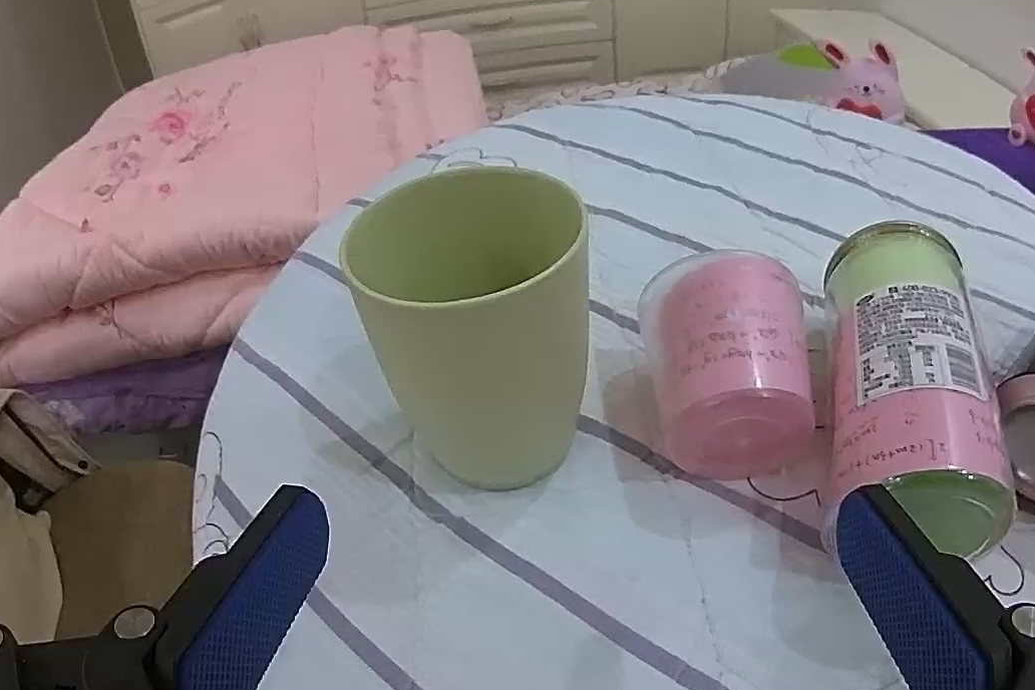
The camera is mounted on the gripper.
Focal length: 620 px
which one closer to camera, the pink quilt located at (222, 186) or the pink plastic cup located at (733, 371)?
the pink plastic cup

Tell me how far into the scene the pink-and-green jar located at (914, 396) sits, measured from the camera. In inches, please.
6.8 in

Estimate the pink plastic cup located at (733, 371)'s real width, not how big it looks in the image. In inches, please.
2.3 in

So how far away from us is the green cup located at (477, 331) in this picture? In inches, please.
6.7 in

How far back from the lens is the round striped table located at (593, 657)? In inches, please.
7.0 in

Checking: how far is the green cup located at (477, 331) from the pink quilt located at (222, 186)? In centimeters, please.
79.9 cm

